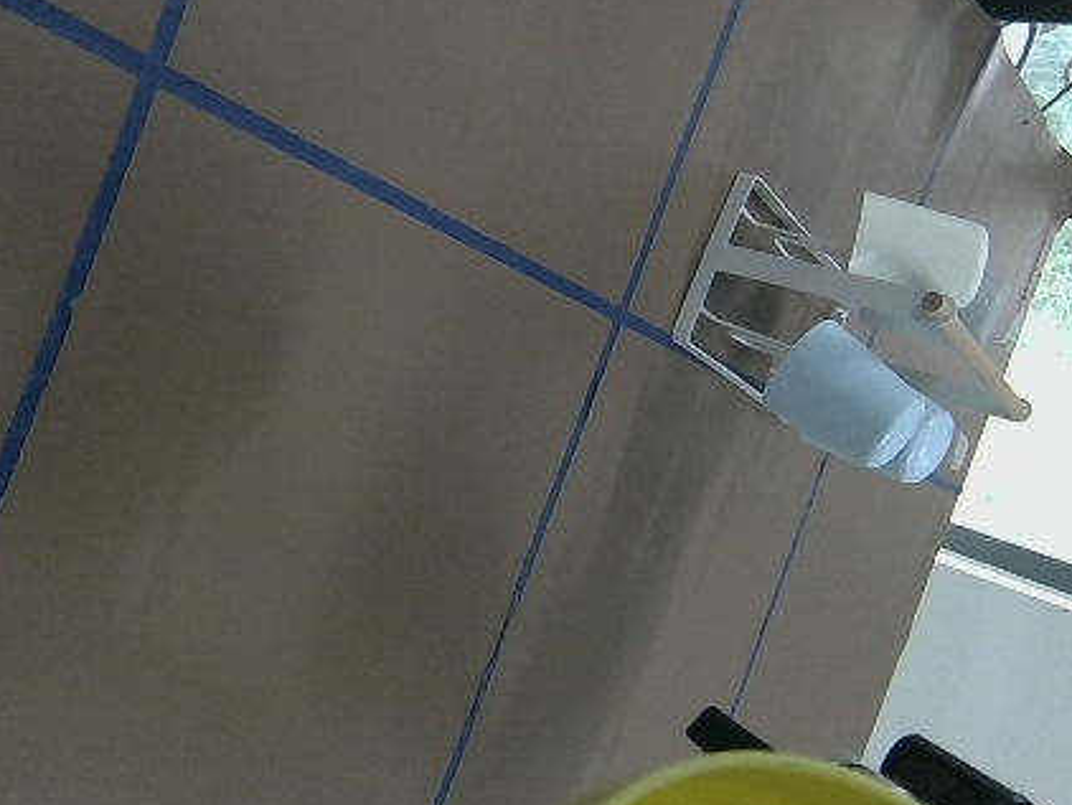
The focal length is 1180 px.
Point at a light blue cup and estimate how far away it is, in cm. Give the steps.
Pixel: (834, 389)
Edges: (787, 352), (900, 450)
Apparent size = sqrt((900 - 787)^2 + (450 - 352)^2) = 150 px
Real size: about 9.7 cm
Depth = focal length * real size / apparent size = 1180 * 9.7 / 150 = 76.3 cm
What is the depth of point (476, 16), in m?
0.620
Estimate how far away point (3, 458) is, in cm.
49.2
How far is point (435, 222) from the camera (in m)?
0.639
